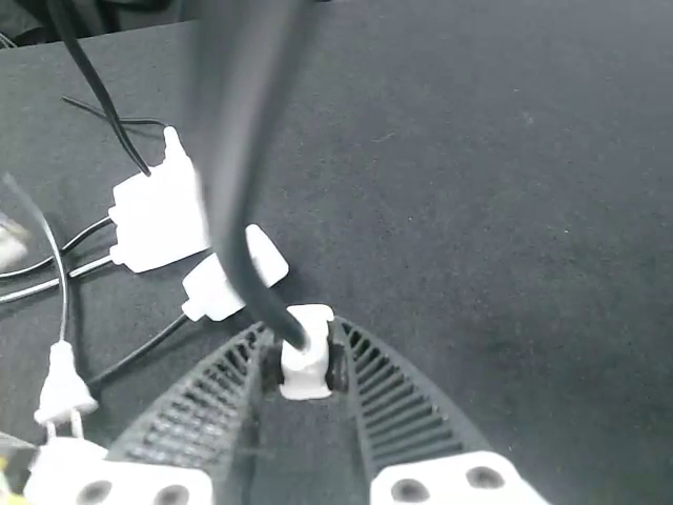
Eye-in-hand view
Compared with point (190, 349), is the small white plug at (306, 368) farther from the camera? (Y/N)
N.
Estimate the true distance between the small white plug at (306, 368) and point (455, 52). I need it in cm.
Somewhere around 26.3 centimeters.
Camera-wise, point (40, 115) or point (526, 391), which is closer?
Point (526, 391) is closest.
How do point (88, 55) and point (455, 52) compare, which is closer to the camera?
Should be point (455, 52).
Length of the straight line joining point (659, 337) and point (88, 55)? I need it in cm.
Roughly 40.8 centimeters in a straight line.
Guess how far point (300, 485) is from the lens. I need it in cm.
Somewhere near 20.5 centimeters.
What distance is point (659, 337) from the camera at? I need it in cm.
Roughly 21.0 centimeters.
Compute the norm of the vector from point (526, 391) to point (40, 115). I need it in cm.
I get 35.8 centimeters.
